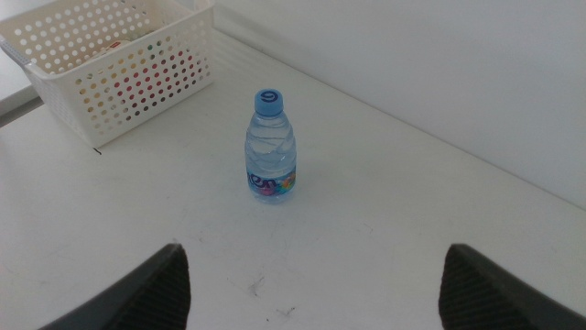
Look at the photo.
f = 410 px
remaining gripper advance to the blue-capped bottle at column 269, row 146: 36.1 cm
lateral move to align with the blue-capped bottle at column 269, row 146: left 3.4 cm
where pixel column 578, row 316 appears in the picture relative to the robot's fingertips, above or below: below
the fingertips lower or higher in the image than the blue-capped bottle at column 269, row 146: lower
